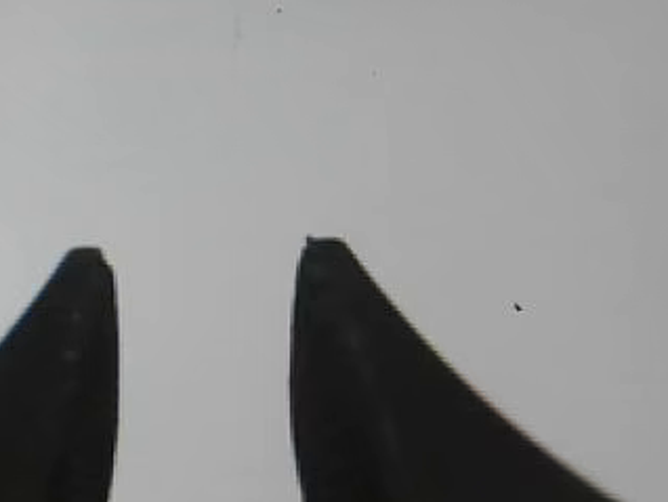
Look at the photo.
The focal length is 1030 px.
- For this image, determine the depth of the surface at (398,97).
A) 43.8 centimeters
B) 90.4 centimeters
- A
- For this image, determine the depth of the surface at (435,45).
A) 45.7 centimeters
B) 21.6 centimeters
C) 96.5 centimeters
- A
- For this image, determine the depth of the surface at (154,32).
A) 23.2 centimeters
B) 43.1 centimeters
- B
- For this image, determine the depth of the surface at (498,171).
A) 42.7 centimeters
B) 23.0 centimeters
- A
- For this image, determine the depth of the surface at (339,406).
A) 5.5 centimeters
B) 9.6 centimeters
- B
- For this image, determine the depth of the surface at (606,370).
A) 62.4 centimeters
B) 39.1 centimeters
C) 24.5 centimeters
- B
